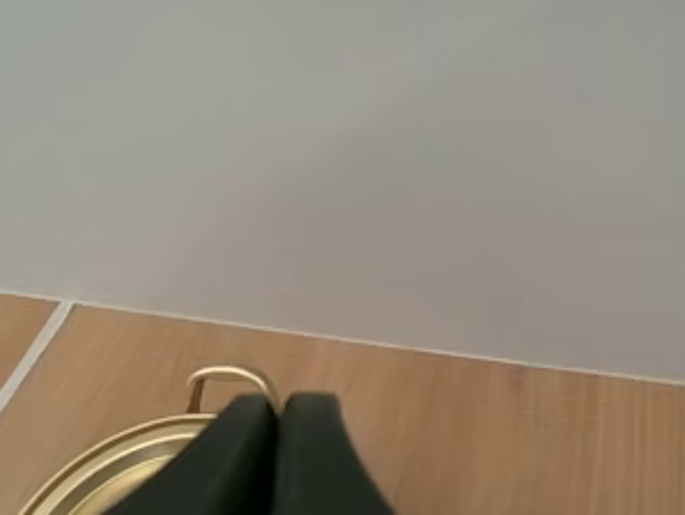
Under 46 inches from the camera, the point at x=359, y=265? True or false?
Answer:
True
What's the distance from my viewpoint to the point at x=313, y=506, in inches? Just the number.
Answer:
3.3
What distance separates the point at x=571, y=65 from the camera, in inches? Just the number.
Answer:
14.7
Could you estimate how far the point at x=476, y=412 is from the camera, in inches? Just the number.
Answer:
22.1
